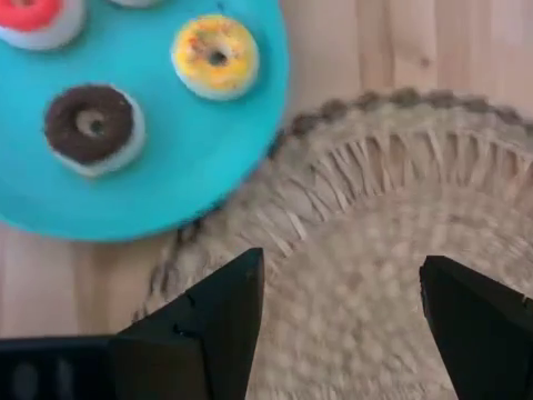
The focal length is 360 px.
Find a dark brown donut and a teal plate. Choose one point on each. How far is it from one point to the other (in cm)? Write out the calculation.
Dark brown donut: pixel (84, 148), depth ≈ 18.7 cm
Teal plate: pixel (211, 138), depth ≈ 21.6 cm
Difference across the image ≈ 6.0 cm
Depth difference = 21.6 − 18.7 = 2.9 cm
Distance = √(difference across the image² + depth difference²) = √(6.0² + 2.9²) = 6.7 cm
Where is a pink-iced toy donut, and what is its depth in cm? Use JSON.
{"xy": [36, 23], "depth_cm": 18.6}
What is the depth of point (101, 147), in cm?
18.9
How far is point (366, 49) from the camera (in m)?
0.24
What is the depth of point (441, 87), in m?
0.25
